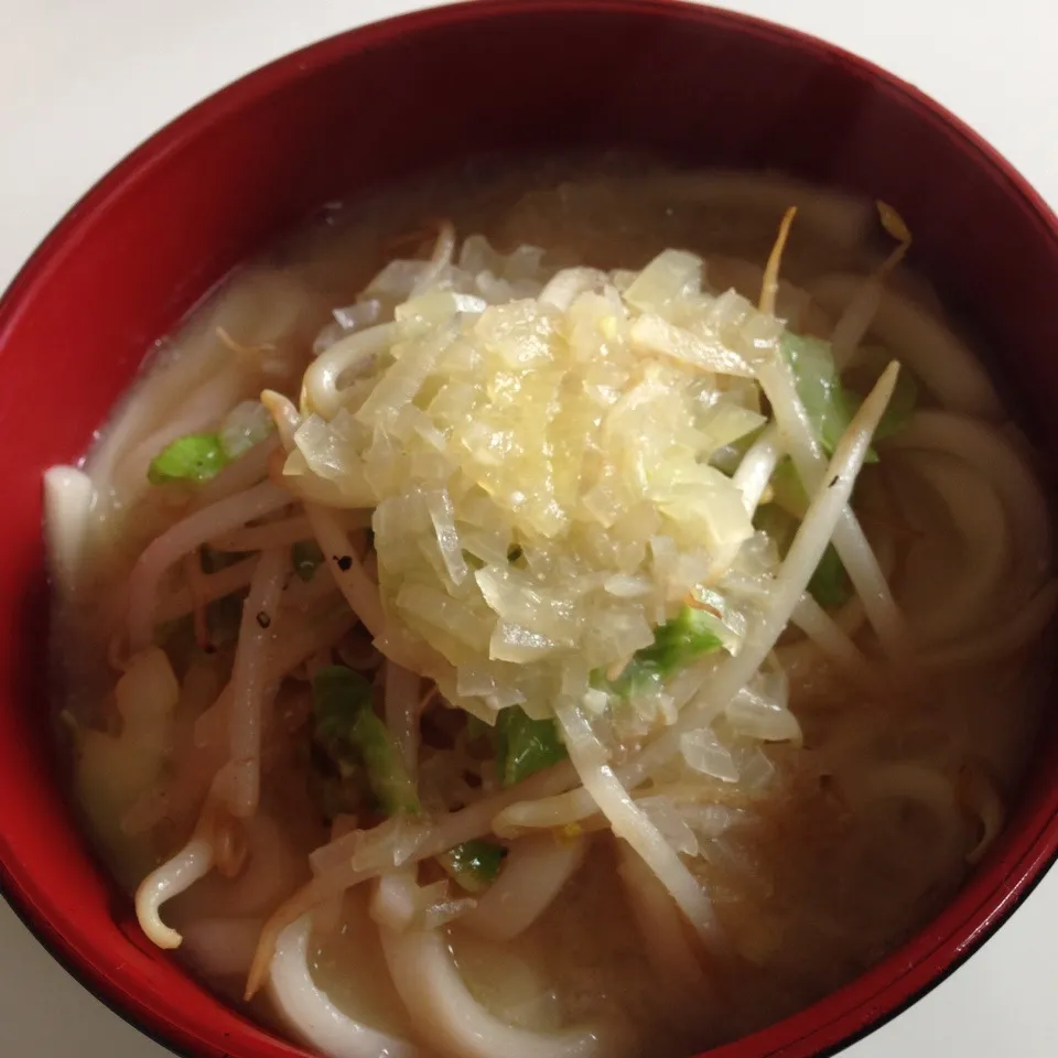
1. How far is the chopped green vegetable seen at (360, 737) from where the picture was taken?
19.9 centimeters.
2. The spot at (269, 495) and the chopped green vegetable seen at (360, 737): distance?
3.1 centimeters.
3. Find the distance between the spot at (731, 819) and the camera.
19.9 centimeters.
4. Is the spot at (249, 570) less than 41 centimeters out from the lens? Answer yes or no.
Yes.
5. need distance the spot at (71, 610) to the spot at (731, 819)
8.6 centimeters.
